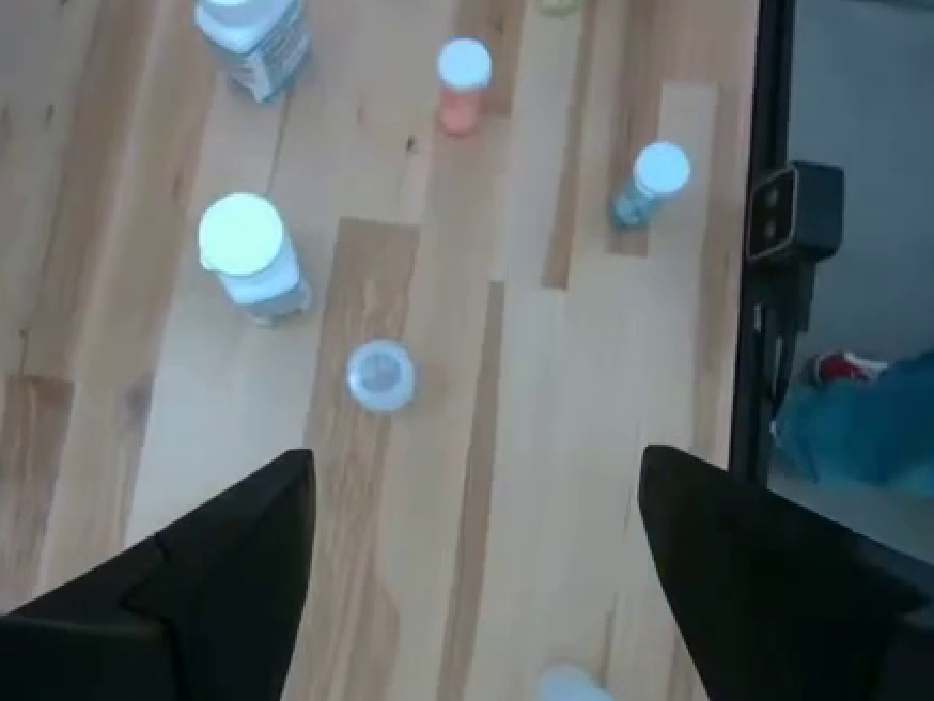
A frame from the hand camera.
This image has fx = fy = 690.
For a viewer looking at a mirror reflection of this photo, which item sits on the left-hand side, the small pale bottle at pixel x=462, y=60 or the white bottle at pixel x=248, y=9? The small pale bottle
Drawing a vertical divider line midway between the white bottle at pixel x=248, y=9 and the small pale bottle at pixel x=462, y=60, which side of it is the small pale bottle at pixel x=462, y=60 on, left or right? Right
